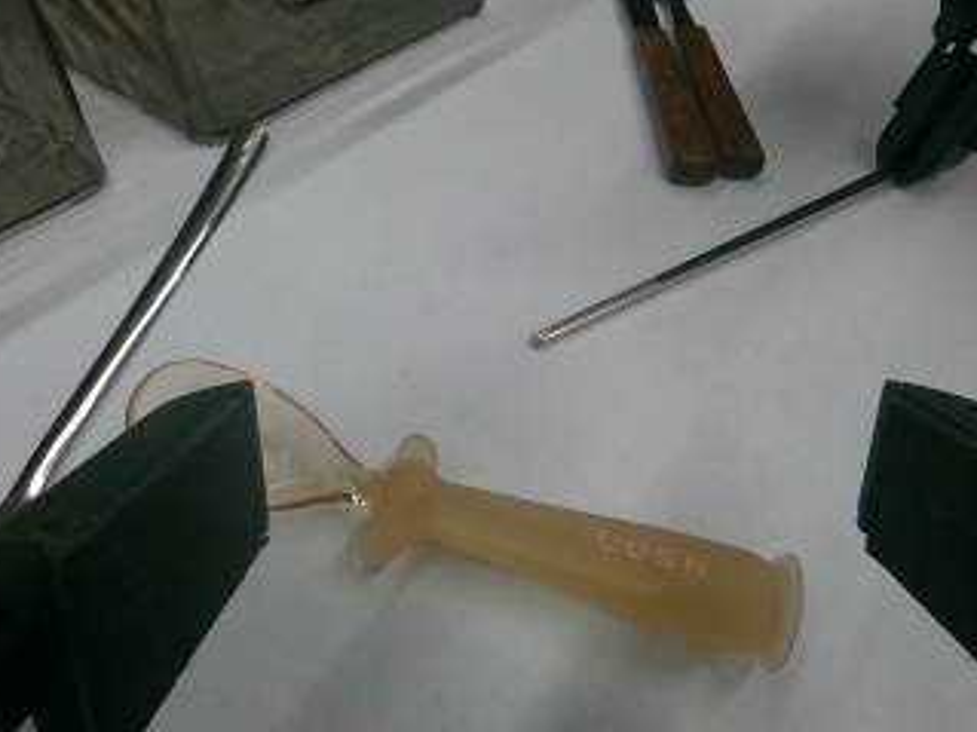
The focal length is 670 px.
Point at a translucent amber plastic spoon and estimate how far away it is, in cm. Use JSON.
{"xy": [690, 586], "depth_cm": 11.7}
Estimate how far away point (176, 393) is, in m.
0.148
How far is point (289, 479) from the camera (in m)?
0.139
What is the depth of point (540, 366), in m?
0.166
